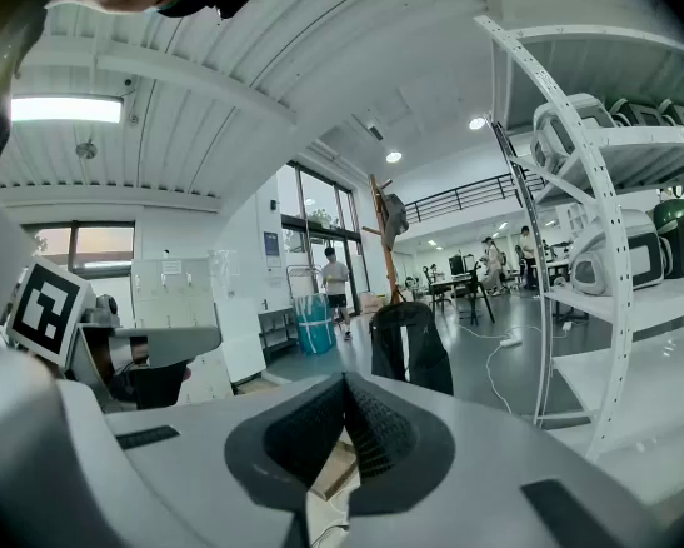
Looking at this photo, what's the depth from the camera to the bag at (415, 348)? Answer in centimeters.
64.7 cm.
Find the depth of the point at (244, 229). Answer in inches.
Somewhere near 114.8 in.
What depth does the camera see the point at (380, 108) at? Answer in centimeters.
Its depth is about 364.7 cm.
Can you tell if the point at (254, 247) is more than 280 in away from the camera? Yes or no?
no
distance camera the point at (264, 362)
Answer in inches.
The point at (264, 362) sits about 92.8 in away.
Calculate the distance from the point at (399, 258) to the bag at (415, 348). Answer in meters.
Somewhere around 6.162 m.
